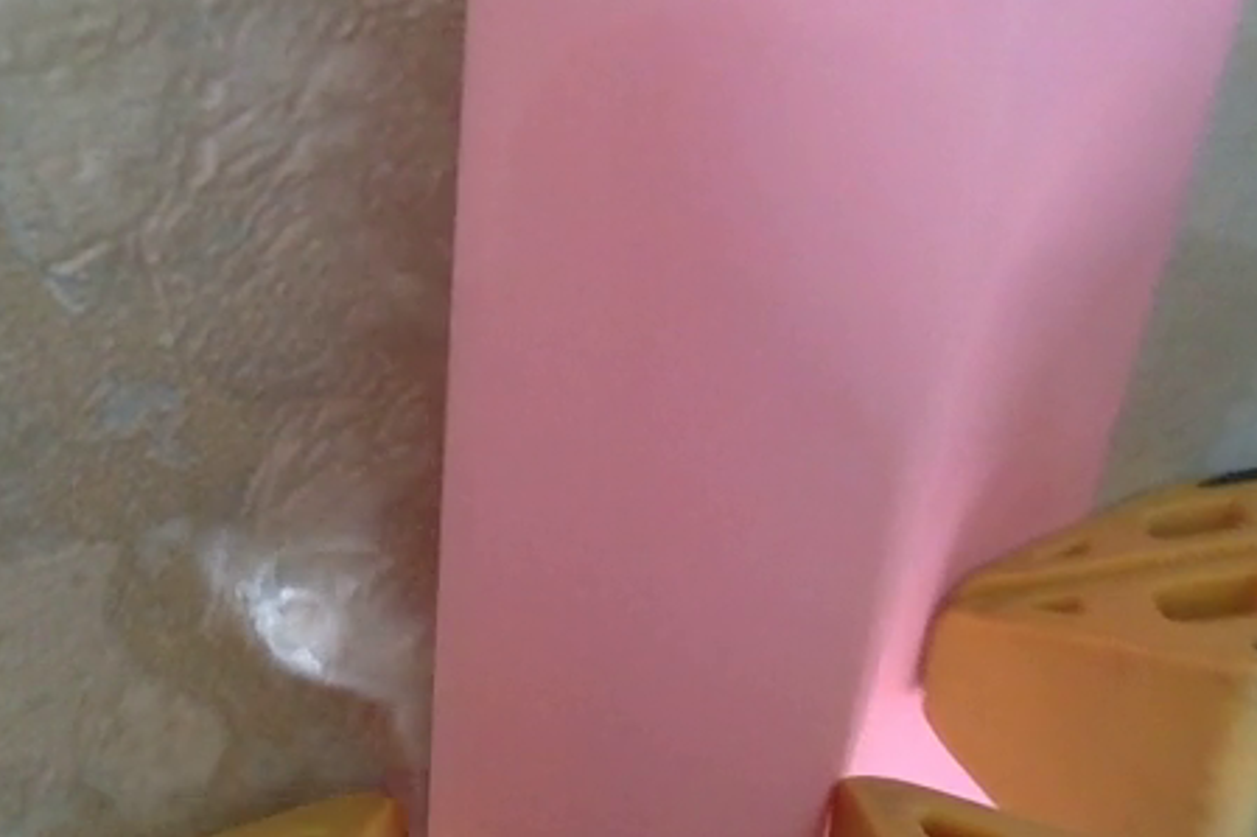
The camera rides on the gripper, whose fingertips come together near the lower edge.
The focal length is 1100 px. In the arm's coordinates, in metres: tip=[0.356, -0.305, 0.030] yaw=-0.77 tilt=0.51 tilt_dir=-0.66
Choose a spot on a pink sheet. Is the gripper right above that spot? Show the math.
Pink sheet: at (844, 54)
Going straight down, the gripper lands at: (608, 830)
Offset right in the picture ≈ 0.016 m
Offset up in the picture ≈ 0.063 m
Picture right, in the arm's axes = (cos(yaw), sin(yaw)) = (cos(-0.77), sin(-0.77)) = (0.718, -0.696)
Picture up, in the arm's axes = (-sin(yaw), cos(yaw)) = (0.696, 0.718)
Move = offset right · picture right + offset up · picture up = 0.016 · (0.718, -0.696) + 0.063 · (0.696, 0.718) = (0.055, 0.034) m
Goal = tip + move = (0.356, -0.305) + (0.055, 0.034) = (0.411, -0.271) m
Length of the move = √(0.055² + 0.034²) = 0.065 m
Lined up (within 0.02 m)? 0.065 ≥ 0.02, so no
